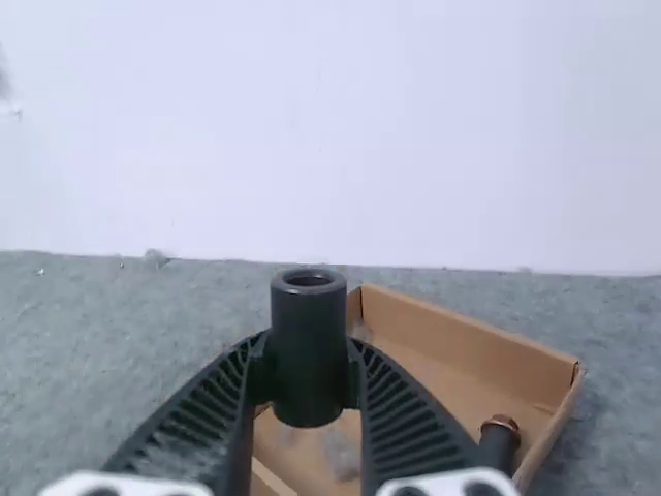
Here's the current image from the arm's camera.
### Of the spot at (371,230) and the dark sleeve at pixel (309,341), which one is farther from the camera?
The spot at (371,230).

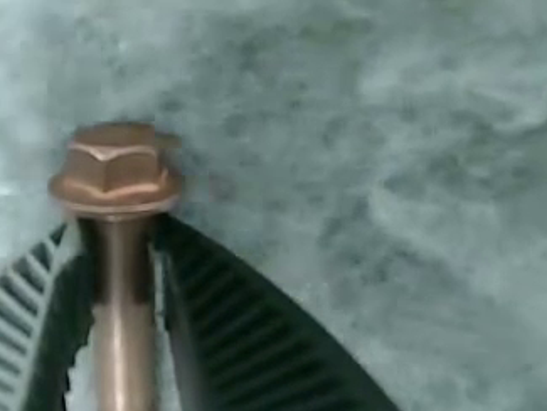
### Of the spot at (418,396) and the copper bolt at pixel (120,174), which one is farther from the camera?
The spot at (418,396).

